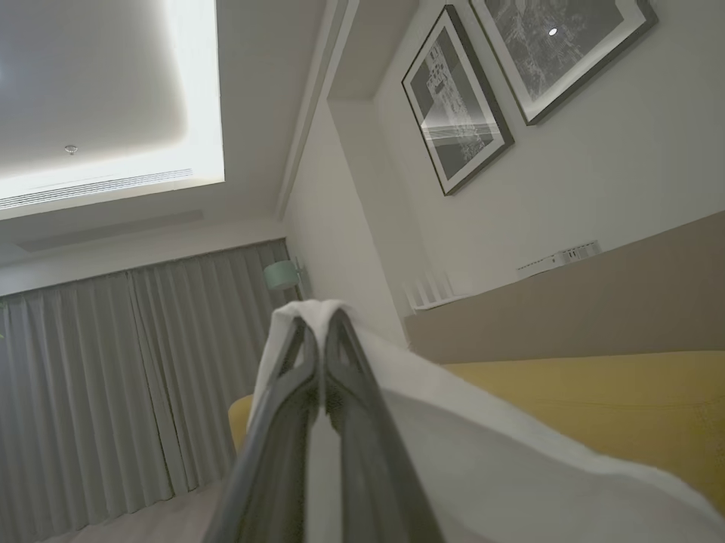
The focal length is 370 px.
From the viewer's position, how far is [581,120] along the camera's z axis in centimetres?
113.7

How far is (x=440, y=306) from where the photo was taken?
151.8 centimetres

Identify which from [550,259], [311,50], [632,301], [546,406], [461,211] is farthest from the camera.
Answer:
[311,50]

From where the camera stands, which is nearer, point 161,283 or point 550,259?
point 550,259

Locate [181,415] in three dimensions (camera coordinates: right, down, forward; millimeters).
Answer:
(-1620, 1301, 3087)

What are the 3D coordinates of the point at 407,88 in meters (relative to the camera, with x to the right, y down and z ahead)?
(0.205, -0.858, 1.792)

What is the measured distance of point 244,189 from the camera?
3.18 m

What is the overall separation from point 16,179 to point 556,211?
3229mm

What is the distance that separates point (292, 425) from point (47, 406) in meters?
3.92

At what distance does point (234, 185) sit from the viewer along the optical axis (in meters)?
3.06

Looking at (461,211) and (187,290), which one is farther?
(187,290)

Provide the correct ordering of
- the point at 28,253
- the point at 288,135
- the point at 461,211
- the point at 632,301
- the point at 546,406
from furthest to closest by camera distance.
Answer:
the point at 28,253, the point at 288,135, the point at 461,211, the point at 632,301, the point at 546,406

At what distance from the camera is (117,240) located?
3233 mm

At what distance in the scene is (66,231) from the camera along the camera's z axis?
2.85 m

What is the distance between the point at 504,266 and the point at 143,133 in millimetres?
2357

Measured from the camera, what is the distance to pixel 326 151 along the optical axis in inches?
88.66

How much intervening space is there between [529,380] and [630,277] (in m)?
0.30

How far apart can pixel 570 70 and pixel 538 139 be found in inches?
8.84

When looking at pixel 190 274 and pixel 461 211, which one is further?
pixel 190 274

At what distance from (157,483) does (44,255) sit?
2.28m

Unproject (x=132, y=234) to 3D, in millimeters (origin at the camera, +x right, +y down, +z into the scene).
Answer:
(-2176, -362, 3275)

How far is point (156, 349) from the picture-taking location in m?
3.16

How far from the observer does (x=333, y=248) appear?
2547 mm
